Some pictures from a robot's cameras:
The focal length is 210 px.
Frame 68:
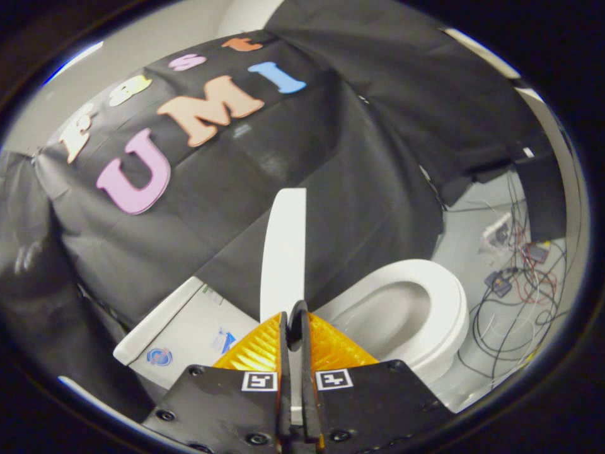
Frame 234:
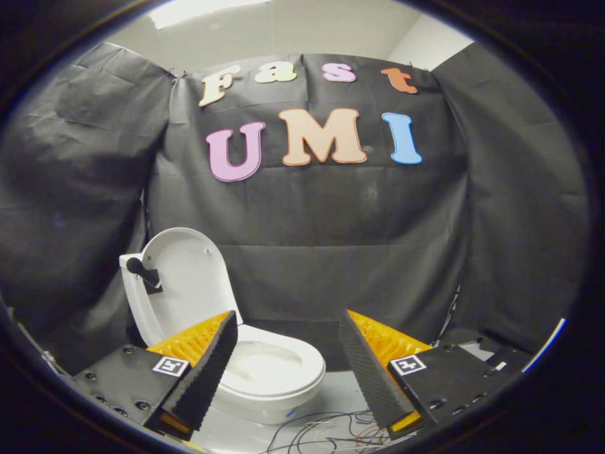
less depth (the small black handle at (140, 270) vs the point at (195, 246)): The small black handle at (140, 270).
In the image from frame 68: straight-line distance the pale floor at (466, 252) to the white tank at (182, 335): 39.1 inches.
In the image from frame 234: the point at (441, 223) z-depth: 29.5 inches.
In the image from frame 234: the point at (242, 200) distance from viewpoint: 34.3 inches.
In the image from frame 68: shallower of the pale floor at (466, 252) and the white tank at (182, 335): The white tank.
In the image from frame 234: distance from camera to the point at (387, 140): 29.2 inches.
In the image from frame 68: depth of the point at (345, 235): 30.0 inches.
